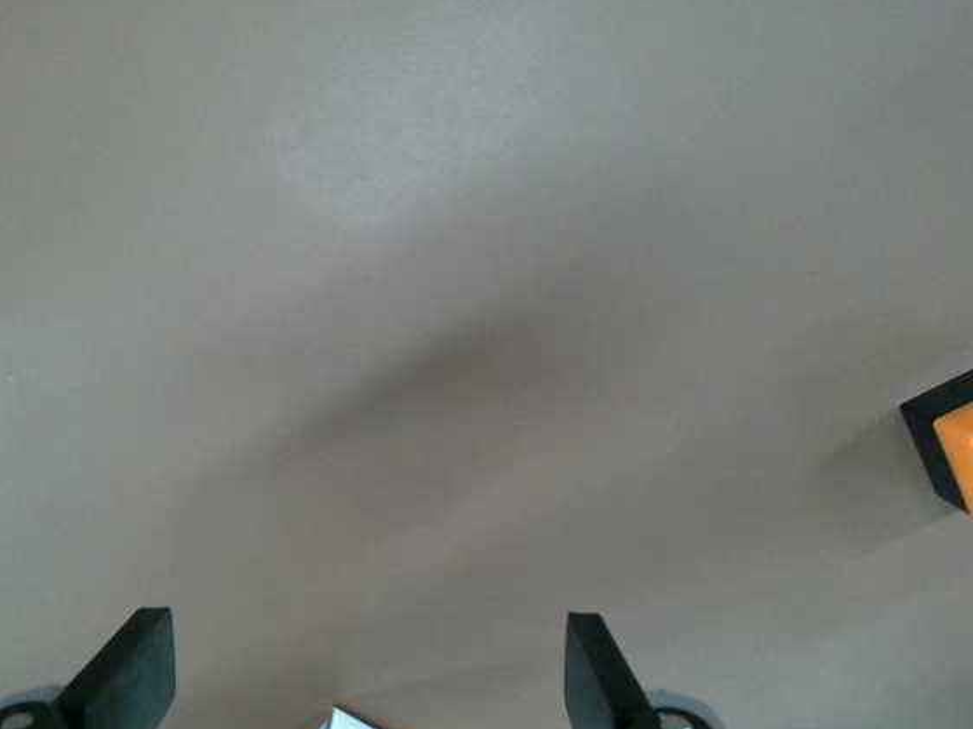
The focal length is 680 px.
Input: How far must I translate sideways so my jaws align with the metal bolt seen at (677, 726) in millimetres? Just the number. Count left as positive.
Output: -50
